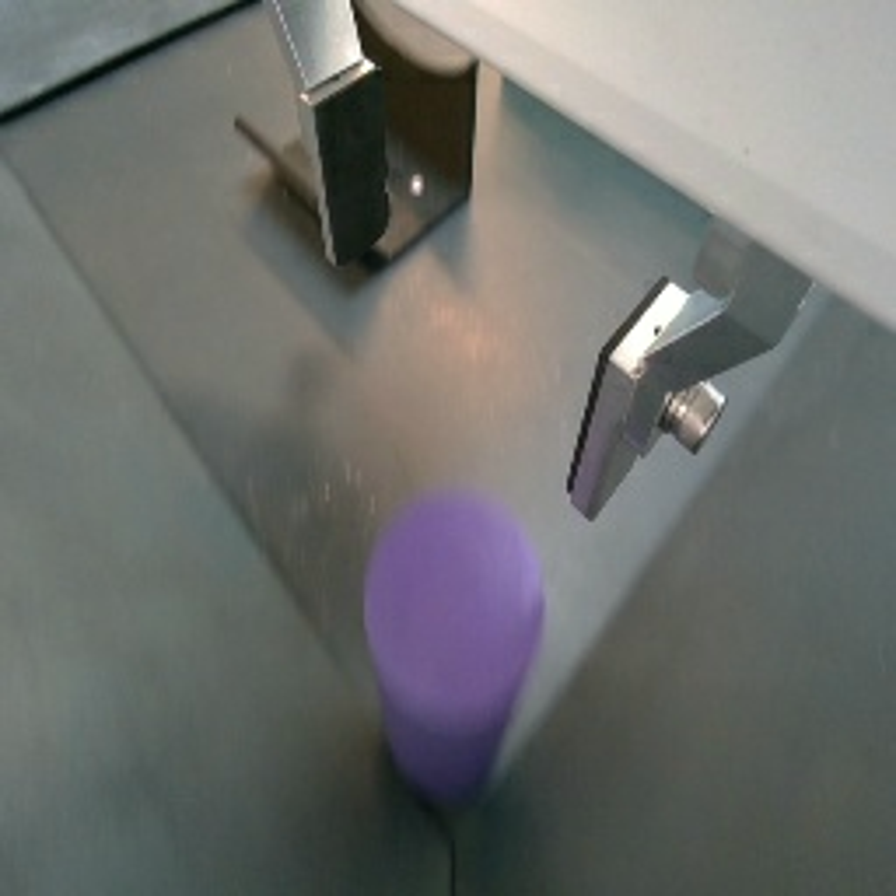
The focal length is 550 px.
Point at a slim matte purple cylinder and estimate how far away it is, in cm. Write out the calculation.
Position in the image: (453, 593)
Edge pixels: (372, 647), (537, 647)
Apparent span = 537 - 372 = 165 px
Physical span ≈ 4.3 cm
Depth = focal length · physical span / apparent span = 550 · 4.3 / 165 = 14.3 cm
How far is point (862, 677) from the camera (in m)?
0.160
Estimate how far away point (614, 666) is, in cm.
22.1
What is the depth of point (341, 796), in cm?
19.1
